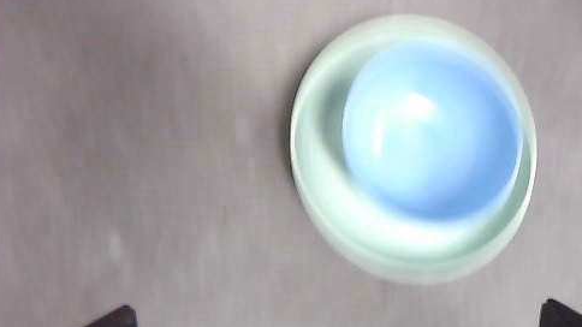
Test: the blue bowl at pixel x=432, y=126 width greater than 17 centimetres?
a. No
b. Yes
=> a.
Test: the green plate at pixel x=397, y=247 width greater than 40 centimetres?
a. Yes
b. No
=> b.
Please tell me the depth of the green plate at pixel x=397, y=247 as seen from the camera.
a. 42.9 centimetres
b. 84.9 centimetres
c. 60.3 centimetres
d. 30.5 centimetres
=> a.
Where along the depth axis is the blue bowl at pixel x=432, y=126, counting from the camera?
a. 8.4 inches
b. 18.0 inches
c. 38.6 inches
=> b.
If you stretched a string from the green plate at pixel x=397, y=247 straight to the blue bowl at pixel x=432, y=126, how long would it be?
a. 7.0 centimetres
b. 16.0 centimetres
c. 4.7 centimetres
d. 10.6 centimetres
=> d.
